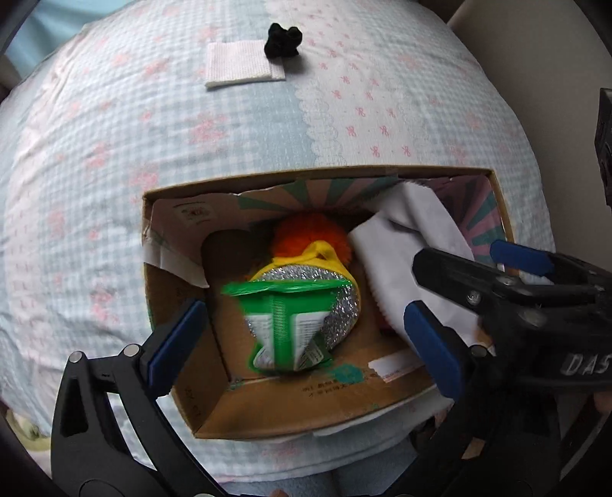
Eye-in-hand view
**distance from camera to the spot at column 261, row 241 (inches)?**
8.5

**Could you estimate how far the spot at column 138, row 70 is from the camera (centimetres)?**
22.2

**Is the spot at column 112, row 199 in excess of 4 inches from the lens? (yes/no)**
Yes

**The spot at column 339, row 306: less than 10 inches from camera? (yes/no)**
Yes

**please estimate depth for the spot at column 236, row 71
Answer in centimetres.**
24.3

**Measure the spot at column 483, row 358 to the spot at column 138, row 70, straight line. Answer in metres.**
0.466

